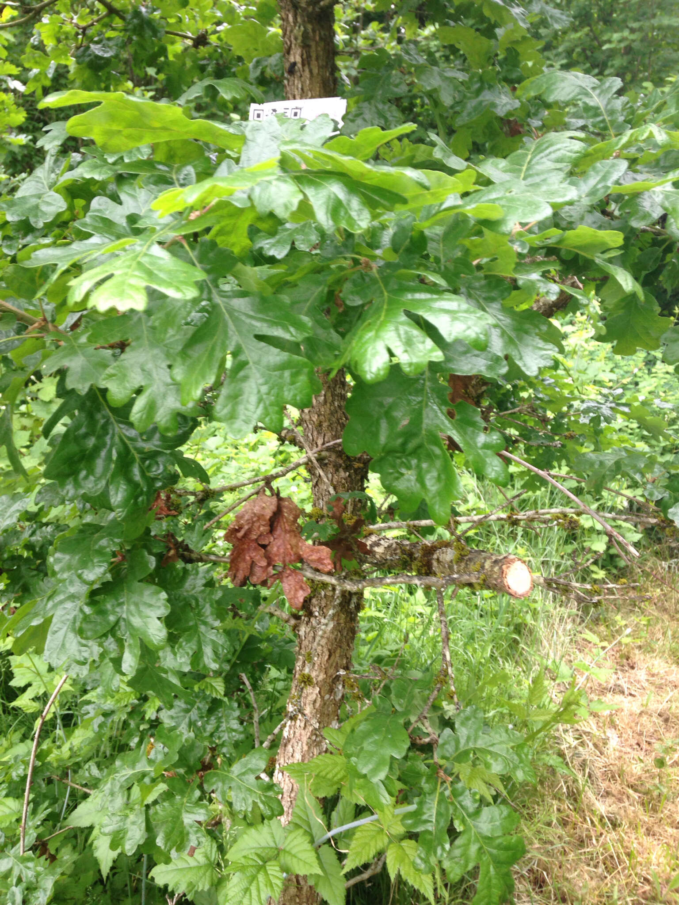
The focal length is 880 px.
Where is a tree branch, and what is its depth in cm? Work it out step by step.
Position in the image: (515, 519)
Endpoints: (366, 526), (662, 519)
Apparent size = √((662 − 366)² + (526 − 519)²) = 296 px
True size ≈ 26.6 cm
Distance = focal length × true size ÷ apparent size = 880 × 26.6 ÷ 296 = 79.1 cm
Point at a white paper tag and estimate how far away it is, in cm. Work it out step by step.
Position in the image: (300, 108)
Endpoints: (250, 110), (346, 107)
Apparent size = √((346 − 250)² + (110 − 107)²) = 96 px
True size ≈ 8.0 cm
Distance = focal length × true size ÷ apparent size = 880 × 8.0 ÷ 96 = 73.3 cm
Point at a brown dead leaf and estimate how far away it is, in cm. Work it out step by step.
Position in the image: (272, 547)
Endpoints: (243, 506), (306, 595)
Apparent size = √((306 − 243)² + (595 − 506)²) = 109 px
True size ≈ 8.7 cm
Distance = focal length × true size ÷ apparent size = 880 × 8.7 ÷ 109 = 70.2 cm
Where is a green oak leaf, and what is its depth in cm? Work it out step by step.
Position in the image: (138, 121)
Endpoints: (40, 105), (242, 138)
Apparent size = √((242 − 40)² + (138 − 105)²) = 205 px
True size ≈ 11.8 cm
Distance = focal length × true size ÷ apparent size = 880 × 11.8 ÷ 205 = 50.7 cm
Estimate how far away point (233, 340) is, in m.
0.519
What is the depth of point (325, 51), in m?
0.802
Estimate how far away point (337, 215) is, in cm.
47.3
